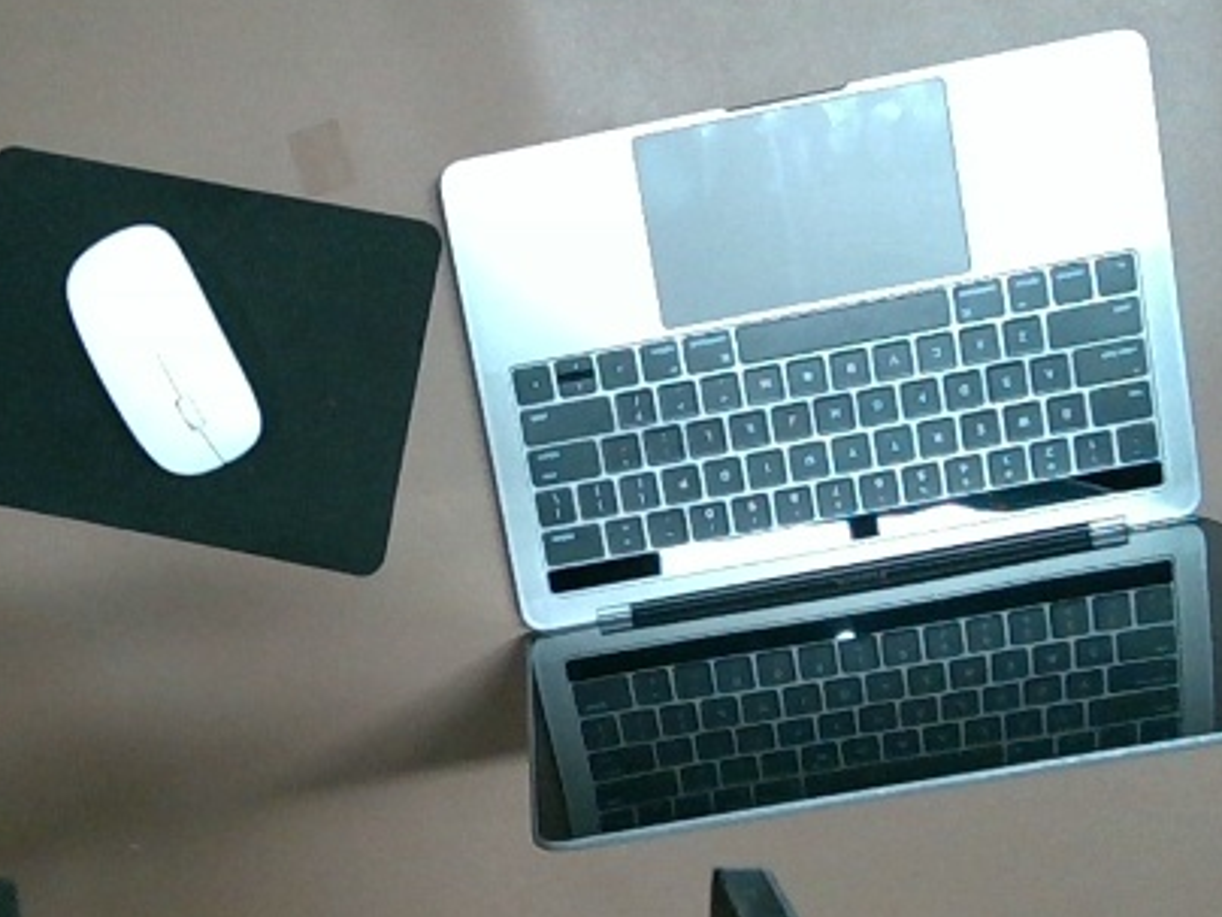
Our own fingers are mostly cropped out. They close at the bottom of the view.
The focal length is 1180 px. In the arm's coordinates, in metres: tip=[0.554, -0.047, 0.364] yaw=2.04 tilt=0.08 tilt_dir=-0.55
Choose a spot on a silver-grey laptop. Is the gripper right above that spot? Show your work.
Silver-grey laptop: at (848, 337)
Going straight down, the gripper lands at: (476, 491)
Error right in the image: about 0.162 m
Error up in the image: about 0.066 m
Image right, in the arm's axes = (cos(yaw), sin(yaw)) = (cos(2.04), sin(2.04)) = (-0.452, 0.892)
Image up, in the arm's axes = (-sin(yaw), cos(yaw)) = (-0.892, -0.452)
Move = error right * image right + error up * image up = 0.162 * (-0.452, 0.892) + 0.066 * (-0.892, -0.452) = (-0.132, 0.115) m
New position = tip + move = (0.554, -0.047) + (-0.132, 0.115) = (0.422, 0.068) m
Distance to move = sqrt((-0.132)^2 + 0.115^2) = 0.175 m
Lined up (within 0.02 m)? 0.175 >= 0.02, so no
